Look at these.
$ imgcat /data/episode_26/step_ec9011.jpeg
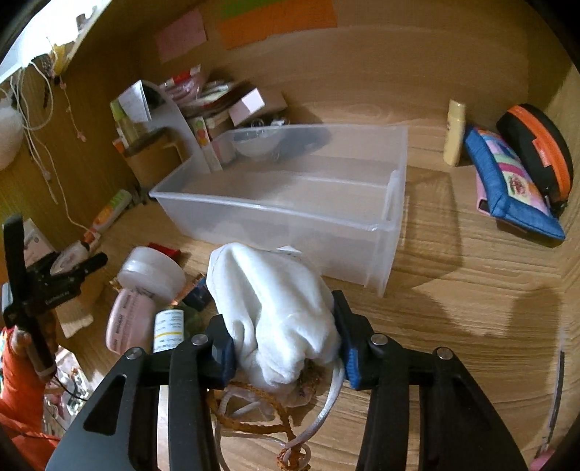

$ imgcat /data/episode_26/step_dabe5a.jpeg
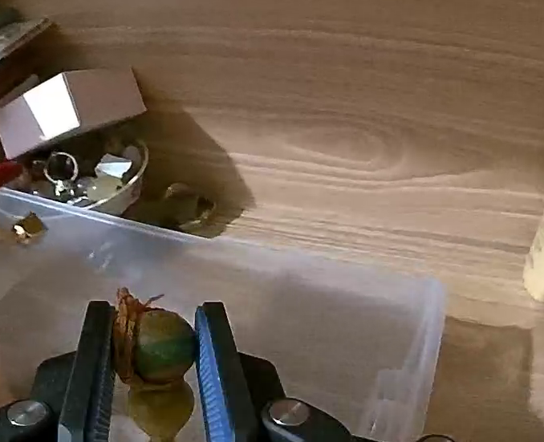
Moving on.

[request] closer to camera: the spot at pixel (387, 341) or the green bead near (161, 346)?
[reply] the green bead near (161, 346)
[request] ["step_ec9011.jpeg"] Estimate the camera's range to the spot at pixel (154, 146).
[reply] 11.8 inches
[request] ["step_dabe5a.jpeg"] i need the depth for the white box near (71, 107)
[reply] 10.1 inches
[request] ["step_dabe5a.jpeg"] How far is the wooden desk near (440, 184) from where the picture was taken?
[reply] 12.0 inches
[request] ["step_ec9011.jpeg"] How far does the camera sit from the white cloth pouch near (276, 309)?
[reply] 3.3 inches
